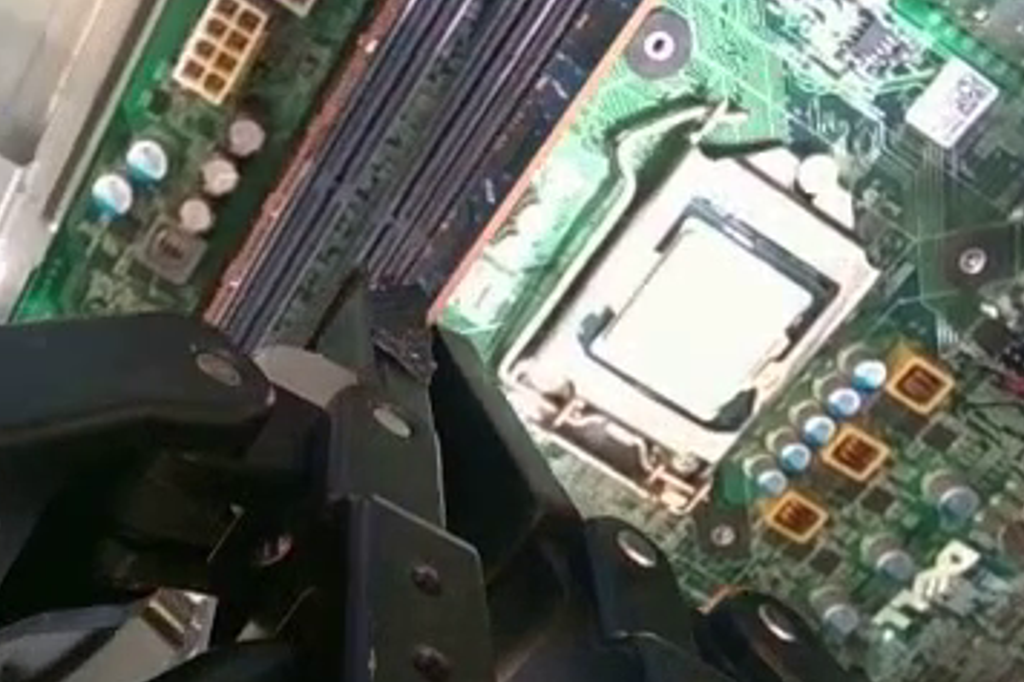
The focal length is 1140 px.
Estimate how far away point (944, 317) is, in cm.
22.5
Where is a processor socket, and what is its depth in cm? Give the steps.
Position in the image: (717, 280)
Opposite edges: (578, 453), (793, 187)
Size in the image = √((793 − 578)² + (453 − 187)²) = 342 px
Real size ≈ 6.8 cm
Depth = focal length × real size ÷ size in the image = 1140 × 6.8 ÷ 342 = 22.7 cm
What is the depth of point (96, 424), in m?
0.096
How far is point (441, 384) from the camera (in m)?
0.151
